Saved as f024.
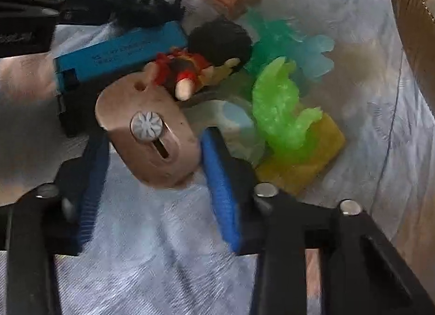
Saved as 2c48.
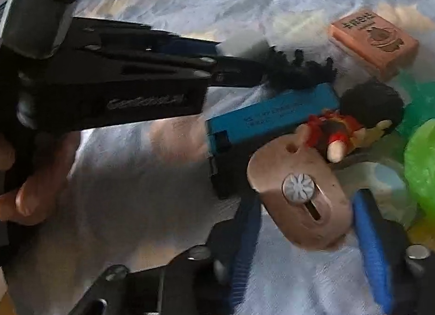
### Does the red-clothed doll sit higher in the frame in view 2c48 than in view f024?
no

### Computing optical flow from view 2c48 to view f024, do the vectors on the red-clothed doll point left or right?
left

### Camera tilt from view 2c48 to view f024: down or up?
down

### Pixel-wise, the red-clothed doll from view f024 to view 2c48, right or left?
right

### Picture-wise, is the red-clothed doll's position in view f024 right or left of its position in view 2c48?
left

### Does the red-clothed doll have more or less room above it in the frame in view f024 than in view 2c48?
less

